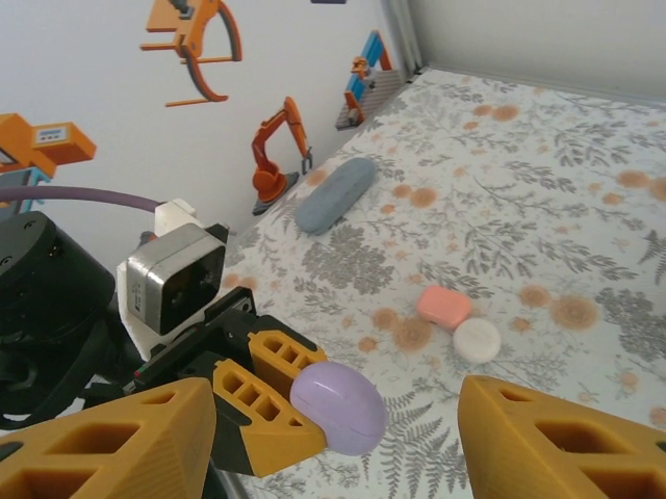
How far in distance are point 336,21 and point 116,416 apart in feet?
2.655

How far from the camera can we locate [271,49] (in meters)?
0.695

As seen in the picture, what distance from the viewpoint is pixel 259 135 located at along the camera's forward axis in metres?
0.752

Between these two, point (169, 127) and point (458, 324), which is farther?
point (169, 127)

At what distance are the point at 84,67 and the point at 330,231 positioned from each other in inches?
16.13

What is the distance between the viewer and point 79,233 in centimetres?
63.3

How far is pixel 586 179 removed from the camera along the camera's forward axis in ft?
1.709

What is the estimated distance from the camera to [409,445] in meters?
0.414

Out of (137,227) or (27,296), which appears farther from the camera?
(137,227)

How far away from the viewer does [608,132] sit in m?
0.552

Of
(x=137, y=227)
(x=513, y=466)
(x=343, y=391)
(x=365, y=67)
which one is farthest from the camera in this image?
(x=365, y=67)

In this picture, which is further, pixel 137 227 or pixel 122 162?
pixel 137 227

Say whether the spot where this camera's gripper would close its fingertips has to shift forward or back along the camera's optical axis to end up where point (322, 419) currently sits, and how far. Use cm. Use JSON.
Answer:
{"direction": "forward", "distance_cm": 9.7}

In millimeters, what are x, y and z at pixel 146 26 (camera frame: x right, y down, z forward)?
(-265, -313, 572)

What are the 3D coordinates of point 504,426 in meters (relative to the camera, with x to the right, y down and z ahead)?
(0.030, 0.031, 0.071)

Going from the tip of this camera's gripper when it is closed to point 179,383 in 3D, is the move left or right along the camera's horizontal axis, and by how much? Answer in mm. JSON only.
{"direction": "left", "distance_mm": 34}

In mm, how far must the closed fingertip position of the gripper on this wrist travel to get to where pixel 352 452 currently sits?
119

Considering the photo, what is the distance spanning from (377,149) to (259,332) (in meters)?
0.556

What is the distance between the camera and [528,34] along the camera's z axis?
674 millimetres

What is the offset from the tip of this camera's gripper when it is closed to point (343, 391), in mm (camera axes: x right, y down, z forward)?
(4, 32, 96)

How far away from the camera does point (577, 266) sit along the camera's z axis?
45.7 centimetres

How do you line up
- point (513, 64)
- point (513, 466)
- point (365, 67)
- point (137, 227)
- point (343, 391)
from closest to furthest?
point (513, 466)
point (343, 391)
point (137, 227)
point (513, 64)
point (365, 67)

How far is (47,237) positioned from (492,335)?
39.6 cm

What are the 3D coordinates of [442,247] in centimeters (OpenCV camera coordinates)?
(14.4, -0.1, 54.5)

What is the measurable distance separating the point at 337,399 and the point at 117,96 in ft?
1.925

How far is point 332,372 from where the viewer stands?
0.195 metres

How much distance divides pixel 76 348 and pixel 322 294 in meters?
0.362
